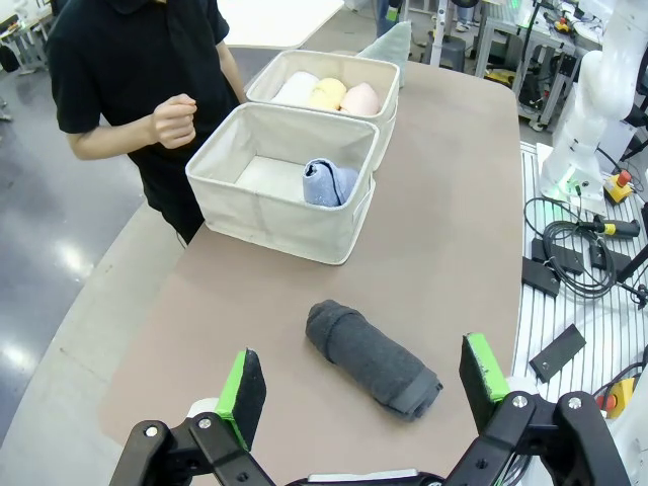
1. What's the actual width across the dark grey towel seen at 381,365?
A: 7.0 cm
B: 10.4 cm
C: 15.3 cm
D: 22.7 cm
A
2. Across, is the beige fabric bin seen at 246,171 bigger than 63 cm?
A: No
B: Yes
A
